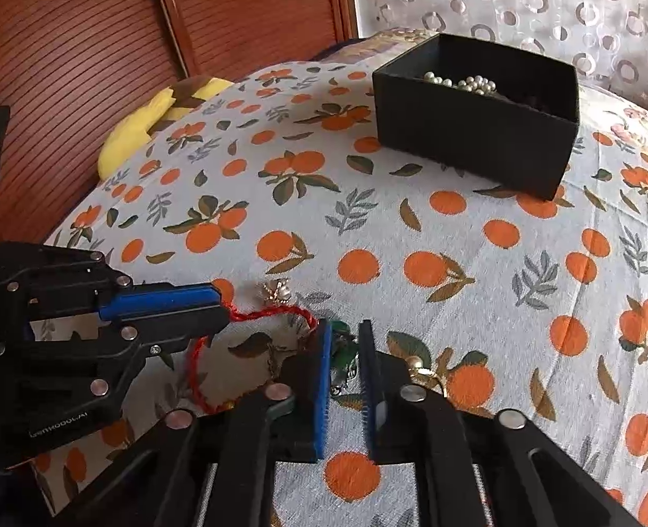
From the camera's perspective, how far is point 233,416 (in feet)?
0.226

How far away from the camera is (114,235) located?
8.58 inches

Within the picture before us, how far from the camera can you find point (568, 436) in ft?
0.288

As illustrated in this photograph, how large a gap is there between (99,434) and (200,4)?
0.958 m

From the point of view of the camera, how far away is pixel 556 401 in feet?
0.323

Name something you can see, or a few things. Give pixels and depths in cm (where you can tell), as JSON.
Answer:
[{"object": "gold ring", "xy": [419, 369]}, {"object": "pearl strand", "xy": [461, 82]}, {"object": "black box", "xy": [471, 135], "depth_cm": 16.1}]

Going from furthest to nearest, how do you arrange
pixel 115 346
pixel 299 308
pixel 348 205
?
pixel 348 205, pixel 299 308, pixel 115 346

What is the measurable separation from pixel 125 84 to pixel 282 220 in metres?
0.778

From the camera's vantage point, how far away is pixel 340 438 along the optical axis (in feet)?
0.370

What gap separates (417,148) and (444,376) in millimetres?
145

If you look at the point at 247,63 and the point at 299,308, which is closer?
the point at 299,308

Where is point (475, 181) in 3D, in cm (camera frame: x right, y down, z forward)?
(9.4, -5.0, 17.9)

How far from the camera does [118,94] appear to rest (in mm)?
611

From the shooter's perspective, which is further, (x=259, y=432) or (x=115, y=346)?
(x=115, y=346)

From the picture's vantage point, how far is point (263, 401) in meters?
0.075

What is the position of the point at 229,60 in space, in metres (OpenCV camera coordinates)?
(-0.296, -0.603, 0.791)

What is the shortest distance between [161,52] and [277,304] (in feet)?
2.850

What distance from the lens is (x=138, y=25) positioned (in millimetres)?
544
